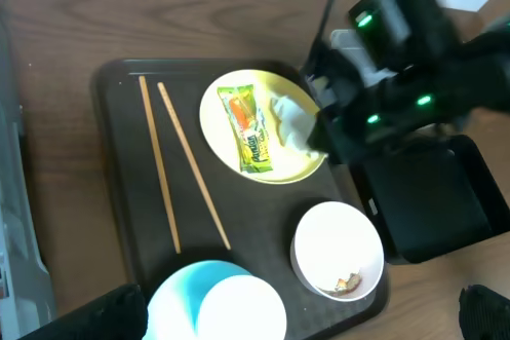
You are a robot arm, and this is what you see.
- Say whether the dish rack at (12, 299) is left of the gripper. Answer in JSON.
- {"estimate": true}
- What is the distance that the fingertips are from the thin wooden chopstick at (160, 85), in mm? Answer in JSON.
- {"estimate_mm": 425}
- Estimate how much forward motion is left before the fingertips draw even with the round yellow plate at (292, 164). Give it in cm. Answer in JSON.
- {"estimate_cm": 36.4}
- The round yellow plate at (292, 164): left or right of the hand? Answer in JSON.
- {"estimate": "left"}
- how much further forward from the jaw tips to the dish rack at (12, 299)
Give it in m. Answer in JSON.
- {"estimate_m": 0.091}
